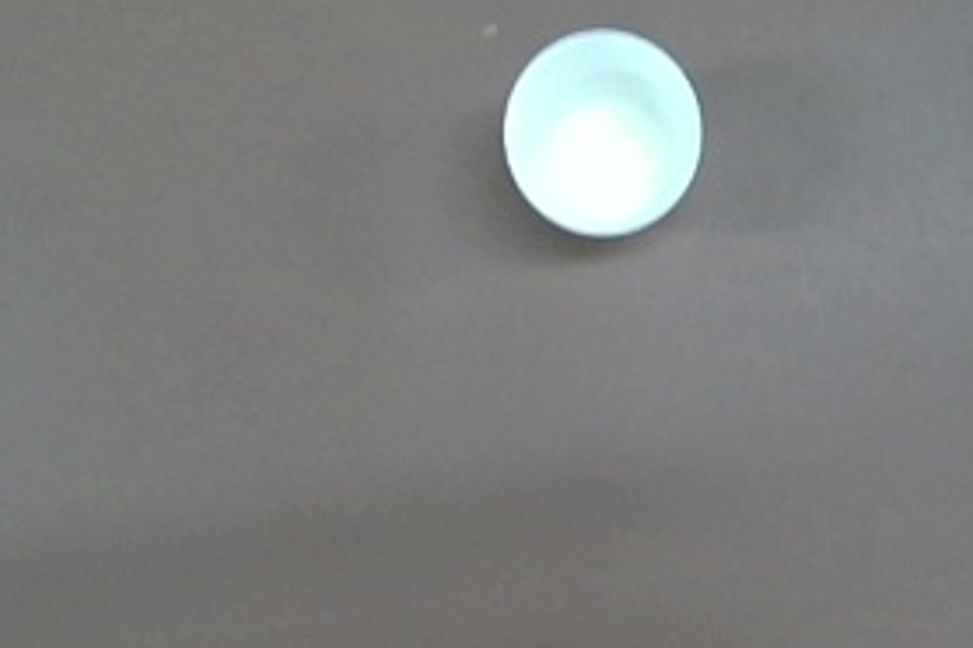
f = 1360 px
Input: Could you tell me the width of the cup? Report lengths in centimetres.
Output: 7.9 centimeters
